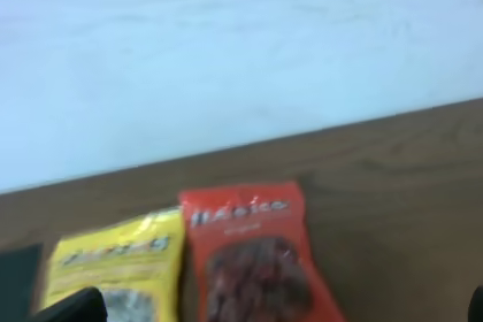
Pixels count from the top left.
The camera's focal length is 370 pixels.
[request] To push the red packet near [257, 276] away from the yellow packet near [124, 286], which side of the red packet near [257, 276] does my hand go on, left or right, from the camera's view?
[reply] Left.
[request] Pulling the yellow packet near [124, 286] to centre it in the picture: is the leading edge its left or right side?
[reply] Right.
